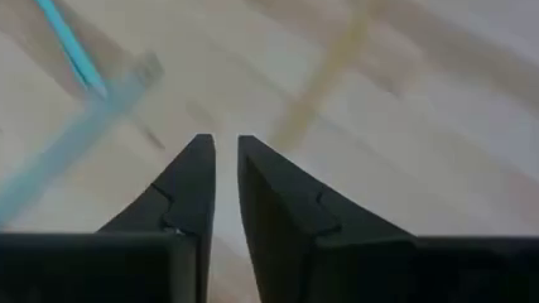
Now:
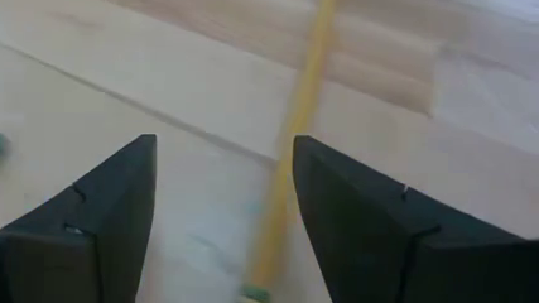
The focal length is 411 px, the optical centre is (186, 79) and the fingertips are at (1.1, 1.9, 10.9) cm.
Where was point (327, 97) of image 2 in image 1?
[340, 75]
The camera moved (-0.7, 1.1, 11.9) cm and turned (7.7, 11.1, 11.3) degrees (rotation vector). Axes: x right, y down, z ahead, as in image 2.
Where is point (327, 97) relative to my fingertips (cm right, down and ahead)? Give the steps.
In image 1: (340, 75)
Lens distortion: small
Without the rotation = (340, 75) rotated by (-7.7, -11.1, -11.3) degrees = (257, 108)
Parallax in x = 257 - 327 = -70 px
Pixels from centre = 257 - 186 = 71 px
Depth = (focal length * move right - pixels from centre * move ahead) / parallax = (411 * (-0.7) - 71 * 11.9) / (-70) = (-287.7 - 844.9) / (-70) = -1132.6 / (-70) = 16.2 cm
Right of the camera = (x - centre x) * depth / focal length = (327 - 186) * 16.2 / 411 = 5.6 cm
Down from the camera = (y - centre y) * depth / focal length = (97 - 79) * 16.2 / 411 = 0.7 cm
From the fingertips = (right, down, depth) - fingertips = (5.6, 0.7, 16.2) - (1.1, 1.9, 10.9) = (4.5, -1.2, 5.3) cm
If I closed now, would that point be between the fingertips? no
